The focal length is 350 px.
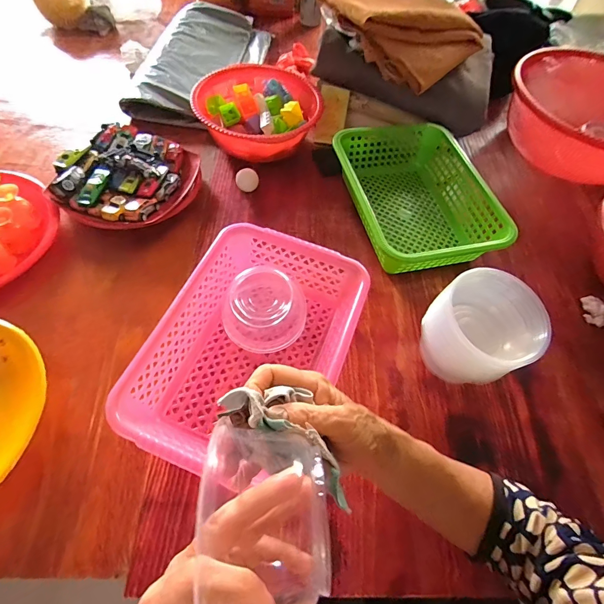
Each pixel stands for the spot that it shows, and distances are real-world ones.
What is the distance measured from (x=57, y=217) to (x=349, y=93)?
55.0cm

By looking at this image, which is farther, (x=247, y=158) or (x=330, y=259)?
(x=247, y=158)

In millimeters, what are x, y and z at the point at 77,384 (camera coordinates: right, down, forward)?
(-283, 104, 448)

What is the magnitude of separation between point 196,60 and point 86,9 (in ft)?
1.15

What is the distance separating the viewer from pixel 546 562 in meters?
0.27

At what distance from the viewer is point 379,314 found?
0.53 metres

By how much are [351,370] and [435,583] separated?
24.2cm

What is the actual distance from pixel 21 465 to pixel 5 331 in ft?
0.53

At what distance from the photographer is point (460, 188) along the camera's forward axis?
61.2 cm

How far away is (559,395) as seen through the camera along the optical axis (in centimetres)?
46.6

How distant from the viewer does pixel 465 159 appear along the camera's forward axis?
0.60 metres

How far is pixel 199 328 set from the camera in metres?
0.48

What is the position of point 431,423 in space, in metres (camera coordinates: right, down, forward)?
(0.165, 0.154, 0.449)

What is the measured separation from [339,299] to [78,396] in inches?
14.28

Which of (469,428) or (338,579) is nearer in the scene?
(338,579)

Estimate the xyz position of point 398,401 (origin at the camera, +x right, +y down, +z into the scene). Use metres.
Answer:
(0.127, 0.131, 0.465)

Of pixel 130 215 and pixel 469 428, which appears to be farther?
pixel 130 215

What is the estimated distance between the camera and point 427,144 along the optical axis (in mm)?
658

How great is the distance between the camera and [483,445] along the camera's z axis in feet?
1.44

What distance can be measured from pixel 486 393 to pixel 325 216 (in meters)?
0.39

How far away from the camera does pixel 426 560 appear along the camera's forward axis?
15.01 inches

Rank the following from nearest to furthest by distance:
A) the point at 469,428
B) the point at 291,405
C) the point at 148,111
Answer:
the point at 291,405 → the point at 469,428 → the point at 148,111

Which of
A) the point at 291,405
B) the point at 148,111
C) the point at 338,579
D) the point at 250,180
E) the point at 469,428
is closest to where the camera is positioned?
the point at 291,405
